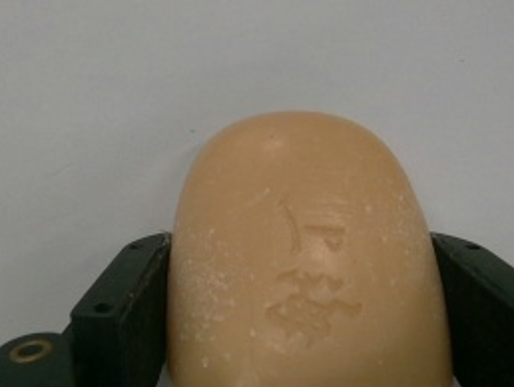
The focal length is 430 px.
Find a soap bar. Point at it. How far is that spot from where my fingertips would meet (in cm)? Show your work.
Where the fingertips would meet: at (290, 268), depth ≈ 11.4 cm
Soap bar: at (309, 368), depth ≈ 6.8 cm
Ahead = object depth - fingertip depth = 6.8 - 11.4 = -4.6 cm
Right of the fingertips ≈ -0.1 cm
Down from the fingertips ≈ 1.3 cm
Distance = √(ahead² + right² + down²) = √((-4.6)² + (-0.1)² + 1.3²) = 4.8 cm
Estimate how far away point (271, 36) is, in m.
0.146
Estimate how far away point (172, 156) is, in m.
0.126
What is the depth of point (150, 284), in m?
0.078
